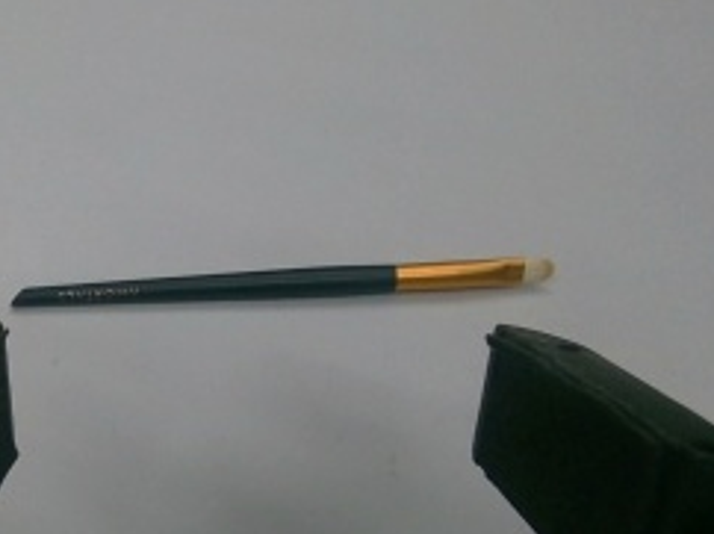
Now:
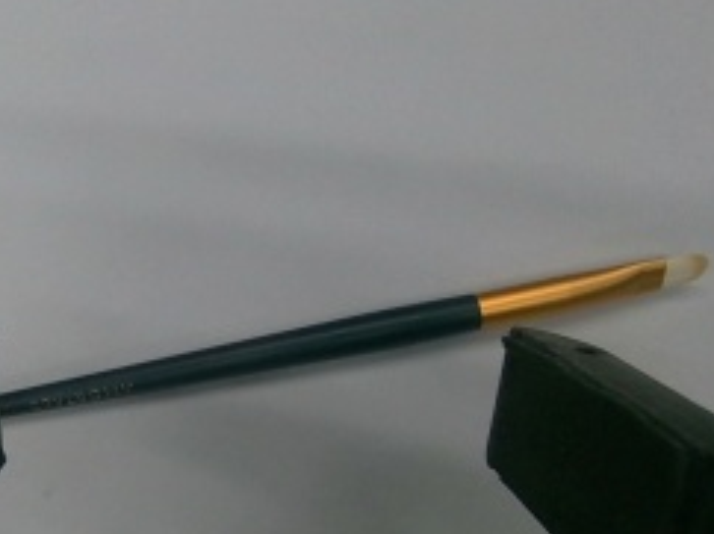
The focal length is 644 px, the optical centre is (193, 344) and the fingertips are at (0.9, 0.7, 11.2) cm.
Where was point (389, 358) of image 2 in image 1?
[329, 302]
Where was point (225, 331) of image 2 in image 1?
[208, 262]
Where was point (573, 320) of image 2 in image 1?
[460, 292]
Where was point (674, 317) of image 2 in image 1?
[528, 298]
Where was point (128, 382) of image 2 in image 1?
[136, 288]
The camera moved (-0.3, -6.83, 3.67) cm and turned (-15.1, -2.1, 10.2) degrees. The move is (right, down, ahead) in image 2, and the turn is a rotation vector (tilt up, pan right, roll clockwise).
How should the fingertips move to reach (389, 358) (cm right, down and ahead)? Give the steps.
Same point in image 1: (329, 302)
Lens distortion: small
With the camera's turn undone = (329, 302) rotated by (15.1, 2.1, -10.2) degrees = (337, 96)
Shift in y = 96 - 358 = -262 px
Pixels from centre = 96 - 344 = -248 px
Depth = (focal length * move down - pixels from centre * move ahead) / shift = (644 * (-6.83) - (-248) * 3.67) / (-262) = (-4398.52 - (-910.16)) / (-262) = -3488.36 / (-262) = 13.3 cm
Right of the camera = (x - centre x) * depth / focal length = (389 - 193) * 13.3 / 644 = 4.0 cm
Down from the camera = (y - centre y) * depth / focal length = (358 - 344) * 13.3 / 644 = 0.3 cm
Offset = (right, down, depth) - fingertips = (4.0, 0.3, 13.3) - (0.9, 0.7, 11.2) = (3.1, -0.4, 2.1) cm
Would the fingertips close on that exact spot? no
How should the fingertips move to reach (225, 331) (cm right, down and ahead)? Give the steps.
Same point in image 1: (208, 262)
Lens distortion: small
With the camera's turn undone = (208, 262) rotated by (15.1, 2.1, -10.2) degrees = (202, 76)
Shift in y = 76 - 331 = -255 px
Pixels from centre = 76 - 344 = -268 px
Depth = (focal length * move down - pixels from centre * move ahead) / shift = (644 * (-6.83) - (-268) * 3.67) / (-255) = (-4398.52 - (-983.56)) / (-255) = -3414.96 / (-255) = 13.4 cm
Right of the camera = (x - centre x) * depth / focal length = (225 - 193) * 13.4 / 644 = 0.7 cm
Down from the camera = (y - centre y) * depth / focal length = (331 - 344) * 13.4 / 644 = -0.3 cm
Offset = (right, down, depth) - fingertips = (0.7, -0.3, 13.4) - (0.9, 0.7, 11.2) = (-0.2, -1.0, 2.2) cm
Would the fingertips close on that exact spot? no
